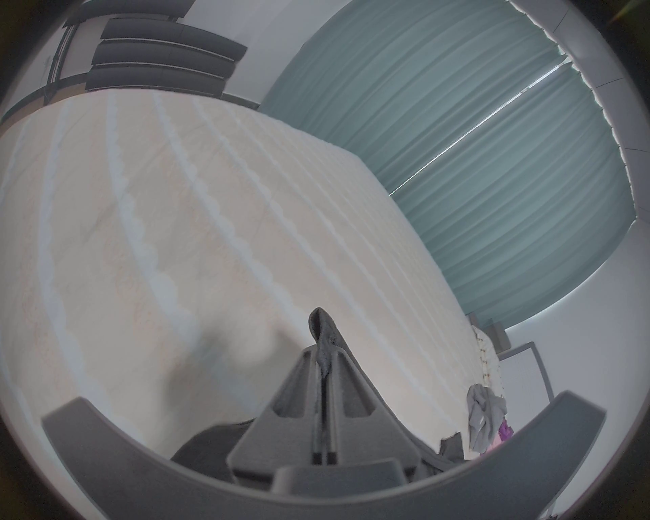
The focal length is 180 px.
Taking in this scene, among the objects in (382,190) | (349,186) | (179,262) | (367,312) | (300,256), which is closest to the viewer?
(179,262)

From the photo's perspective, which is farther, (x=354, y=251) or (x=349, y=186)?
(x=349, y=186)

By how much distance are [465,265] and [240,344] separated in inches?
64.30

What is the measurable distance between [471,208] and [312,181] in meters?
1.331

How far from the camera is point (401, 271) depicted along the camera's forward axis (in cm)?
43.2

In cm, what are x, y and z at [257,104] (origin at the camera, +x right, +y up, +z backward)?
(-79.6, 184.9, -158.6)

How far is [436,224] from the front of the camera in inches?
47.40

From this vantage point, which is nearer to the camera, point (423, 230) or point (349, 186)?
point (349, 186)

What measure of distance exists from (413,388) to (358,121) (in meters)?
1.658

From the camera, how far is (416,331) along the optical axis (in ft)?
1.069

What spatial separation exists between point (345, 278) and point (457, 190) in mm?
1346

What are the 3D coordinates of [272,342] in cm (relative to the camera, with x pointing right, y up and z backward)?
(-4.3, -6.7, -13.3)

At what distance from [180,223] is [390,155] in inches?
57.50

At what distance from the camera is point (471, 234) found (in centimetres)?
110.3

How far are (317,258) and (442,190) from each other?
1341mm

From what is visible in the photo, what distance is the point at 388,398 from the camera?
0.596ft

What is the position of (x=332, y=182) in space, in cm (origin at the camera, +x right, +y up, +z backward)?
(2.1, 19.4, -42.2)

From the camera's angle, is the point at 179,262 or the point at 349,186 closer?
the point at 179,262

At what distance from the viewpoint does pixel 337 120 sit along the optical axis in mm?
1268

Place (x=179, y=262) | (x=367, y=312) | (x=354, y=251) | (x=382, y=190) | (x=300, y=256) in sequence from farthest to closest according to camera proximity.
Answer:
1. (x=382, y=190)
2. (x=354, y=251)
3. (x=367, y=312)
4. (x=300, y=256)
5. (x=179, y=262)

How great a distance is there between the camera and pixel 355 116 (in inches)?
46.88

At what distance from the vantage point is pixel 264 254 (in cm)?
17.3

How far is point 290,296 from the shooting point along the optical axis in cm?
17.0
